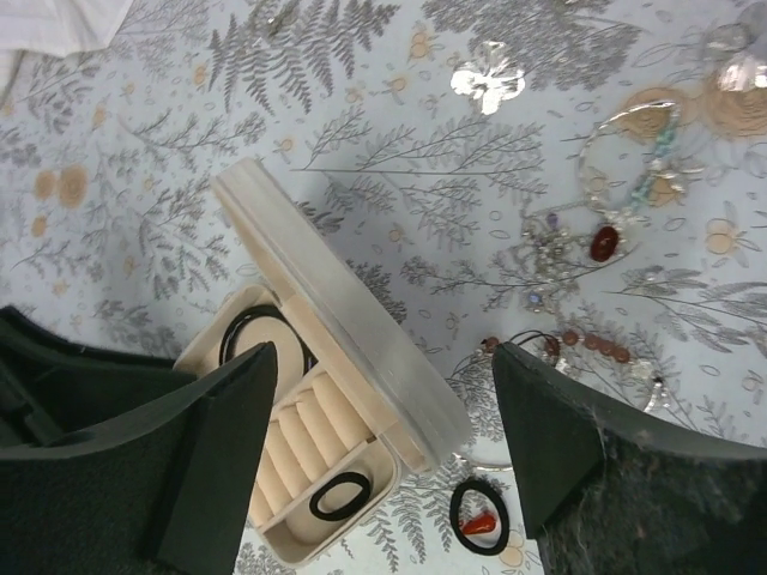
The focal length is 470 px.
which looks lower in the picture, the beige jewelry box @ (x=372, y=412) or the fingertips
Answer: the beige jewelry box @ (x=372, y=412)
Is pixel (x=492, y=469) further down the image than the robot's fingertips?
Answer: yes
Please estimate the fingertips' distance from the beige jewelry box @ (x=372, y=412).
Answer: 11.8 centimeters
